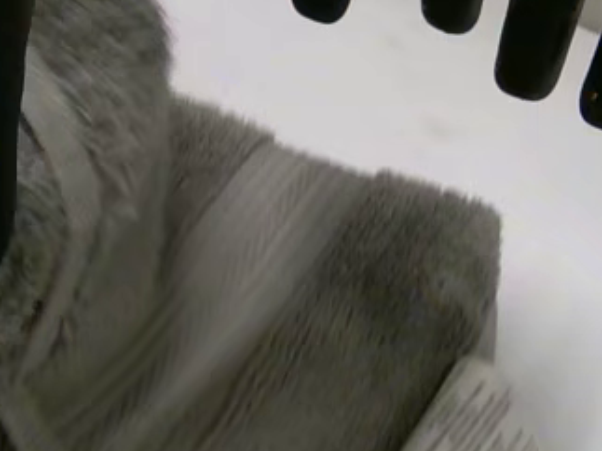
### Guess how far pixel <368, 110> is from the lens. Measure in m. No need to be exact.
Roughly 0.50m.

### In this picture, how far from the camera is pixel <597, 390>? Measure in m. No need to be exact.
About 0.38m.

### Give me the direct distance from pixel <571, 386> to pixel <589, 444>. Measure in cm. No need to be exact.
I get 3cm.

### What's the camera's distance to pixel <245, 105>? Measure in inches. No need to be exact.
Its depth is about 19in.

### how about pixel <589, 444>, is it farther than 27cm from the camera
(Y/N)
Y

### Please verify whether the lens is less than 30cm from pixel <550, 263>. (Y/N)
N

